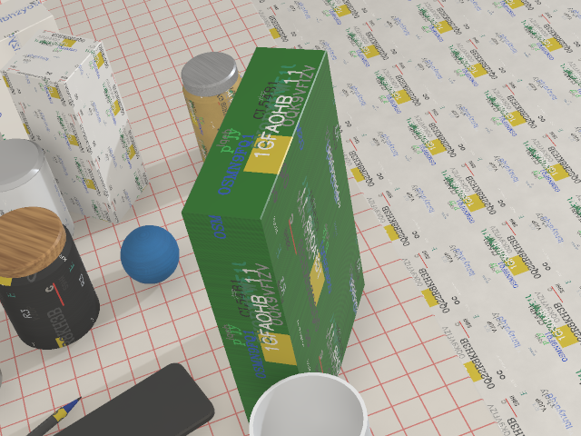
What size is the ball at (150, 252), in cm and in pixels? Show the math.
Actual size ≈ 5.5 cm
Edge pixels: (150, 225), (150, 283)
Apparent size = 283 - 225 = 58 px
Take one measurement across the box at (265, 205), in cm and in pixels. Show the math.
Actual size ≈ 23.2 cm
Edge pixels: (244, 73), (293, 374)
Apparent size = sqrt((293 - 244)^2 + (374 - 73)^2) = 305 px
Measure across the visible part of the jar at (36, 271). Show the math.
Actual size ≈ 13.5 cm
Edge pixels: (11, 211), (68, 344)
Apparent size = sqrt((68 - 11)^2 + (344 - 211)^2) = 145 px
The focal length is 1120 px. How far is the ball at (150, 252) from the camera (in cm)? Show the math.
Depth = focal length * actual size / apparent size = 1120 * 5.5 / 58 = 106.2 cm
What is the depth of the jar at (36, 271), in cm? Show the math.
Depth = focal length * actual size / apparent size = 1120 * 13.5 / 145 = 104.3 cm
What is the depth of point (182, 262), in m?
1.103
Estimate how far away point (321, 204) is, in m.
0.876
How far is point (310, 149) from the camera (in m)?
0.833
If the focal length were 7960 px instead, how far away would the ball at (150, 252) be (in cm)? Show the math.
Depth = focal length * actual size / apparent size = 7960 * 5.5 / 58 = 754.8 cm
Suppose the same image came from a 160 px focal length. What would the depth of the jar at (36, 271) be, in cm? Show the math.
Depth = focal length * actual size / apparent size = 160 * 13.5 / 145 = 14.9 cm
